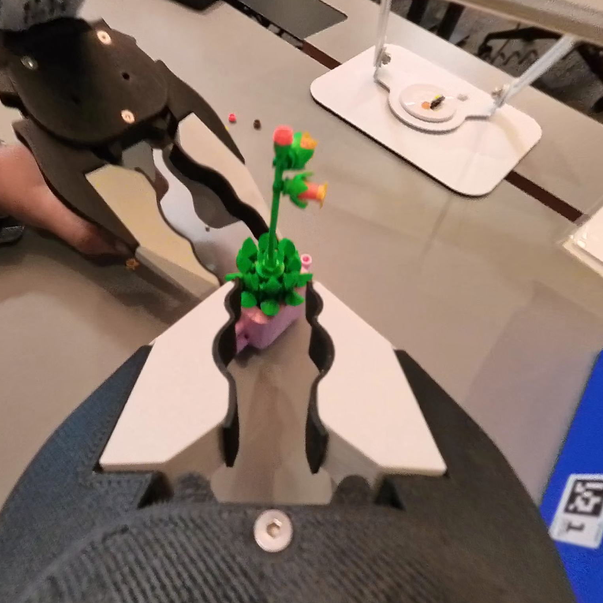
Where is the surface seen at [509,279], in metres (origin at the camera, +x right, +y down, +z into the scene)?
(0.173, -0.017, 0.285)

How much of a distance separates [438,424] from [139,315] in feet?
0.694

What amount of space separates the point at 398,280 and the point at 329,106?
8.64 inches

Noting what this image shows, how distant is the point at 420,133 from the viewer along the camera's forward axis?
0.355m

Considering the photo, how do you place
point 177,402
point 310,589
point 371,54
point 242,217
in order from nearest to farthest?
point 310,589
point 177,402
point 242,217
point 371,54

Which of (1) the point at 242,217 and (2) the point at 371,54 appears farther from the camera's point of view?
(2) the point at 371,54

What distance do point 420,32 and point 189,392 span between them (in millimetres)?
579

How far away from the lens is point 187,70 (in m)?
0.360

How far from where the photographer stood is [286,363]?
22.2cm

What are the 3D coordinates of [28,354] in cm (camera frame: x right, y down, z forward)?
(-18.5, 3.6, 19.8)

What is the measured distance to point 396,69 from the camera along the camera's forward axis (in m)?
0.403

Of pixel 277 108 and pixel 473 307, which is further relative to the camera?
pixel 277 108

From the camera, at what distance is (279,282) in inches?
6.66

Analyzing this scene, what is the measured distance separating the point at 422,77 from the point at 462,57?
0.288 ft

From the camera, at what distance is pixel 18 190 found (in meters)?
0.180

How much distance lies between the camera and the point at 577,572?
155mm

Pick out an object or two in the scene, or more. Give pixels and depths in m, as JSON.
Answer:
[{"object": "plant", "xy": [271, 280], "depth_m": 0.163}]

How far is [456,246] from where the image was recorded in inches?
11.58
